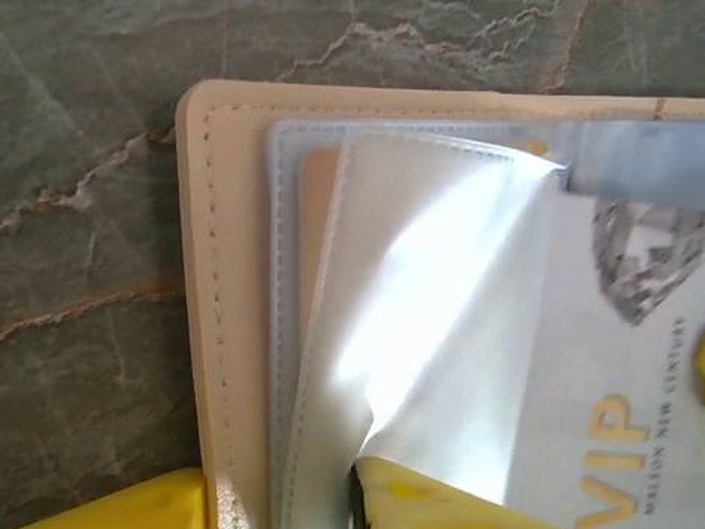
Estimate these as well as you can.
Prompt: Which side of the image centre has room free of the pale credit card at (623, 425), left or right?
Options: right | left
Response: left

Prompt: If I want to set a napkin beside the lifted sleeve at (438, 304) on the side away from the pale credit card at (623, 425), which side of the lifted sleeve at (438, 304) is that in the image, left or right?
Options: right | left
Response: left

